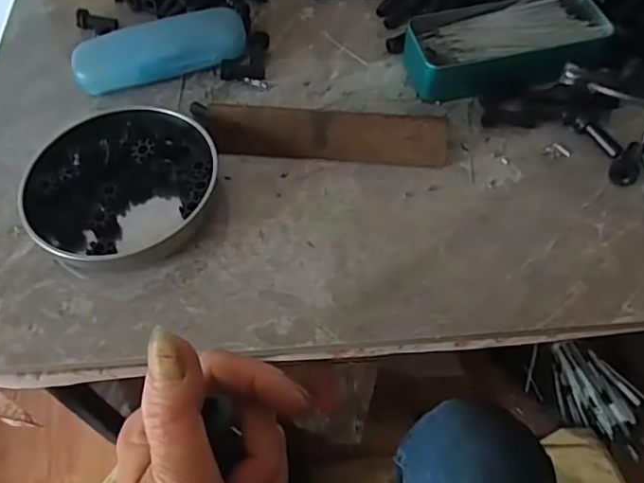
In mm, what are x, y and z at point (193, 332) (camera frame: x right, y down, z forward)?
(-83, 58, 360)

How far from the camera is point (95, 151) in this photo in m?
0.42

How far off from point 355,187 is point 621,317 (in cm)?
19.1

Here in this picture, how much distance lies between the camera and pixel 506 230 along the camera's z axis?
1.328 ft

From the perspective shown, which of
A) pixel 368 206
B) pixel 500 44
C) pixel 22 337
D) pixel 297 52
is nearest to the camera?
pixel 22 337

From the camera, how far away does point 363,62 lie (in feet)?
1.65

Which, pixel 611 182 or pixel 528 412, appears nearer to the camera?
pixel 611 182

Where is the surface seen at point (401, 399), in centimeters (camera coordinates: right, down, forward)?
(14.9, 30.2, 111.6)

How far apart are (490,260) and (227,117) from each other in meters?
0.22

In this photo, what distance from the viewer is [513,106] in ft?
1.52

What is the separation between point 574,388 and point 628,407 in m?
0.09

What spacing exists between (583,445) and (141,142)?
0.98 meters

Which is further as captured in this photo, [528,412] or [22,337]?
[528,412]

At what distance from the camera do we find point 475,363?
116.4cm

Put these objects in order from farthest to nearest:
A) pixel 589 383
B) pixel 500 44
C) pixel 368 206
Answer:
pixel 589 383, pixel 500 44, pixel 368 206

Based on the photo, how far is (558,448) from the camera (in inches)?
42.52

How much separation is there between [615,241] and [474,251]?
9.4 centimetres

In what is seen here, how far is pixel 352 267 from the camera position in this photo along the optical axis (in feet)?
1.27

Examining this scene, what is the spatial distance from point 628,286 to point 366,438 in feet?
2.63

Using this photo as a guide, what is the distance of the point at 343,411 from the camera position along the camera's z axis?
1112 mm

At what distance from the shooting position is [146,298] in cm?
37.5

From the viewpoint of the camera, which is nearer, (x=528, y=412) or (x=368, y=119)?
(x=368, y=119)

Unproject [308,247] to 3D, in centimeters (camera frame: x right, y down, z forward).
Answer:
(-1.0, 0.4, 39.6)
